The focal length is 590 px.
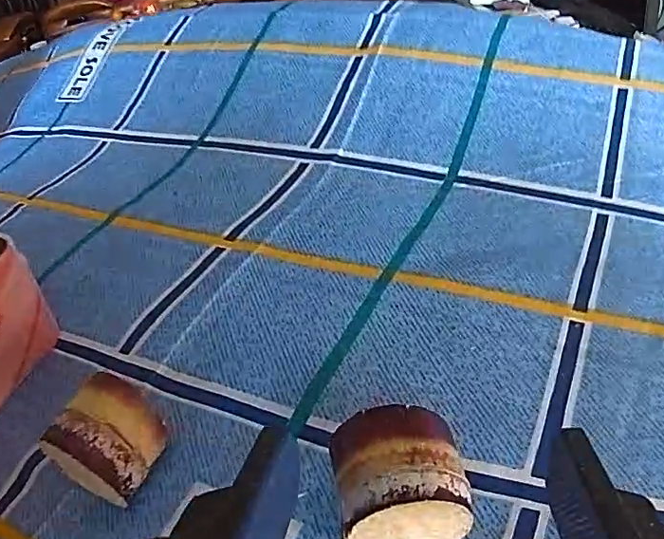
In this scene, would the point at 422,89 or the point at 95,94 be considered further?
the point at 95,94

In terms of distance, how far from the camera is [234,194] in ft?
0.985

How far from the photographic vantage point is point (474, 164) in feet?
0.935

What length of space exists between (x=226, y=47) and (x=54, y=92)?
0.548 ft

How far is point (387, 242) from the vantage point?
25.3 centimetres

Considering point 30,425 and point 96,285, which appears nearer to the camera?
point 30,425

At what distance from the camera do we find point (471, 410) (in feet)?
0.586

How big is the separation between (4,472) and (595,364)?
21.3 cm

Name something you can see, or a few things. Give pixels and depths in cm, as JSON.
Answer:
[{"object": "blue checked cloth", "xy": [507, 207], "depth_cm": 26.2}]

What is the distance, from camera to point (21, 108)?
444 mm

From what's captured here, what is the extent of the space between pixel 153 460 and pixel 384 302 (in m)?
0.105

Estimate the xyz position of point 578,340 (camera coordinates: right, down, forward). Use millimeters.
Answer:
(88, 25, 195)

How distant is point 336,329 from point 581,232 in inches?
4.74

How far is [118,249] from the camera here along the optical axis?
0.891 feet

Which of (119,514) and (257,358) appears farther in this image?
(257,358)

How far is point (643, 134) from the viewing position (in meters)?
0.264

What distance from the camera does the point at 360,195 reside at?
28.4 cm

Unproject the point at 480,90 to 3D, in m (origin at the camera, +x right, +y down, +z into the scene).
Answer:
(0.079, -0.099, 0.303)
